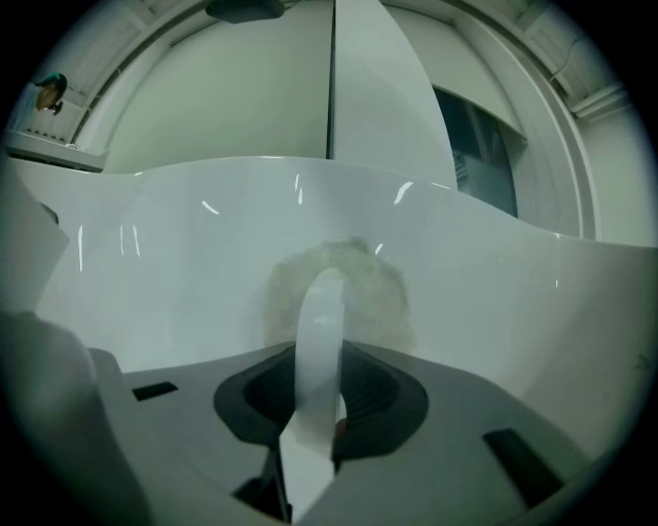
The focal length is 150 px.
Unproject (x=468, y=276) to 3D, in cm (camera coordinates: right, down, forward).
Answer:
(16.8, 1.6, 15.2)

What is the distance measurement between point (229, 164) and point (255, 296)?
6.38 inches

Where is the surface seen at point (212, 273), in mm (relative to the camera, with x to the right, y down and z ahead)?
(-128, 11, 147)

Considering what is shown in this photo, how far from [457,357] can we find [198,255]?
1.104 ft

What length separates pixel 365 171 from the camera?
0.15 m

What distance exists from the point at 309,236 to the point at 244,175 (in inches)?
4.33

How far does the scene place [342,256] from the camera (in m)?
0.14

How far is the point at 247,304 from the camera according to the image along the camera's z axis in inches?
5.81

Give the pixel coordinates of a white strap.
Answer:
(318, 328)

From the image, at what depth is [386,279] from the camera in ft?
0.43

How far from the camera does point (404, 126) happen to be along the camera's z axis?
193 mm

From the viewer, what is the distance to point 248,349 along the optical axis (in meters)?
0.15

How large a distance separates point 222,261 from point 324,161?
0.15 m

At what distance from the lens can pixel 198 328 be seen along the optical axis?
0.14 metres

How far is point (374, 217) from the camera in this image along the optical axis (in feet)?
0.51
